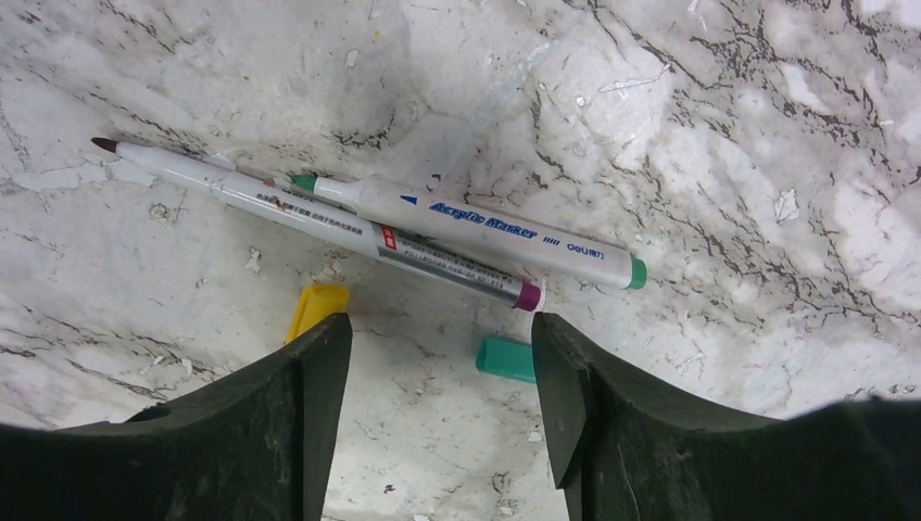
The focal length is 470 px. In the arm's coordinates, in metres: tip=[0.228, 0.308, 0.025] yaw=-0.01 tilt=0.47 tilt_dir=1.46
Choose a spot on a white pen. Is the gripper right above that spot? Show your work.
White pen: at (388, 244)
Going straight down, the gripper lands at: (441, 303)
Gap right in the image ≈ -0.016 m
Gap up in the image ≈ 0.026 m
Image right, in the arm's axes = (cos(yaw), sin(yaw)) = (cos(-0.01), sin(-0.01)) = (1.000, -0.010)
Image up, in the arm's axes = (-sin(yaw), cos(yaw)) = (0.010, 1.000)
Move = gap right × image right + gap up × image up = -0.016 × (1.000, -0.010) + 0.026 × (0.010, 1.000) = (-0.016, 0.026) m
Target = tip + move = (0.228, 0.308) + (-0.016, 0.026) = (0.212, 0.334) m
Distance to move = √((-0.016)² + 0.026²) = 0.031 m
Lined up (within 0.02 m)? 0.031 ≥ 0.02, so no
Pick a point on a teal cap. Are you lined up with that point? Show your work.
Teal cap: at (503, 357)
Going straight down, the gripper lands at: (441, 303)
Gap right in the image ≈ 0.021 m
Gap up in the image ≈ -0.020 m
Image right, in the arm's axes = (cos(yaw), sin(yaw)) = (cos(-0.01), sin(-0.01)) = (1.000, -0.010)
Image up, in the arm's axes = (-sin(yaw), cos(yaw)) = (0.010, 1.000)
Move = gap right × image right + gap up × image up = 0.021 × (1.000, -0.010) + (-0.020) × (0.010, 1.000) = (0.021, -0.020) m
Target = tip + move = (0.228, 0.308) + (0.021, -0.020) = (0.249, 0.288) m
Distance to move = √(0.021² + (-0.020)²) = 0.029 m
Lined up (within 0.02 m)? 0.029 ≥ 0.02, so no
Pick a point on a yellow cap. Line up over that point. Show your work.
Yellow cap: at (324, 299)
Going straight down, the gripper lands at: (441, 303)
Gap right in the image ≈ -0.038 m
Gap up in the image ≈ 0.005 m
Image right, in the arm's axes = (cos(yaw), sin(yaw)) = (cos(-0.01), sin(-0.01)) = (1.000, -0.010)
Image up, in the arm's axes = (-sin(yaw), cos(yaw)) = (0.010, 1.000)
Move = gap right × image right + gap up × image up = -0.038 × (1.000, -0.010) + 0.005 × (0.010, 1.000) = (-0.038, 0.005) m
Target = tip + move = (0.228, 0.308) + (-0.038, 0.005) = (0.190, 0.313) m
Distance to move = √((-0.038)² + 0.005²) = 0.038 m
Already lined up (within 0.02 m)? 0.038 ≥ 0.02, so no
